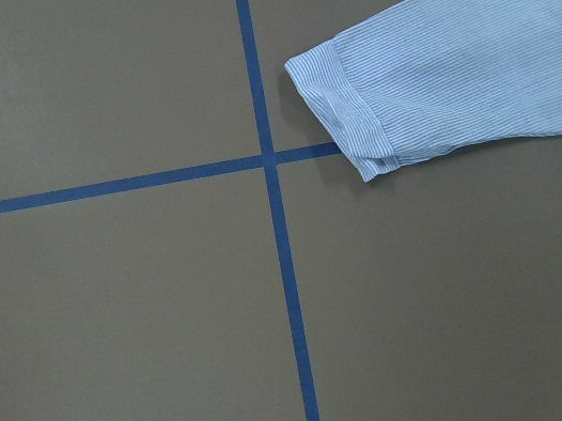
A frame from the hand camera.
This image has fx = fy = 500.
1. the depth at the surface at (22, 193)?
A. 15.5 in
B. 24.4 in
A
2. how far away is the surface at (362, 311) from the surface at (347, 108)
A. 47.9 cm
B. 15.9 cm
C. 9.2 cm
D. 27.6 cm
B
